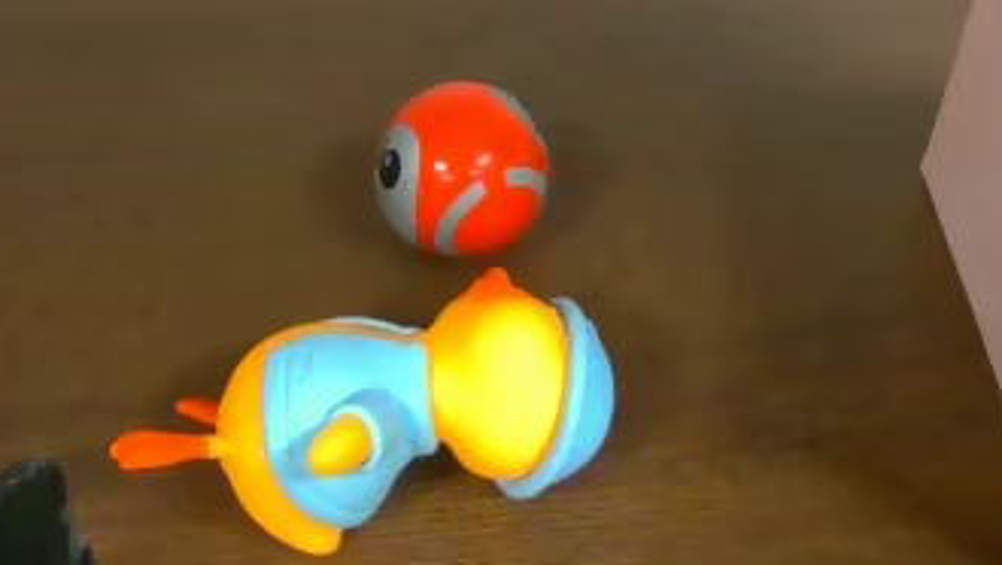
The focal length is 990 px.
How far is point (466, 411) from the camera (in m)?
0.247
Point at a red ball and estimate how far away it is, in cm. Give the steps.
Pixel: (466, 153)
Edges: (378, 168), (548, 168)
Apparent size = 548 - 378 = 170 px
Actual size ≈ 5.5 cm
Distance = focal length × actual size / apparent size = 990 × 5.5 / 170 = 32.0 cm
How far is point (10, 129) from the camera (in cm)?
39.7
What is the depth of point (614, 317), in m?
0.323
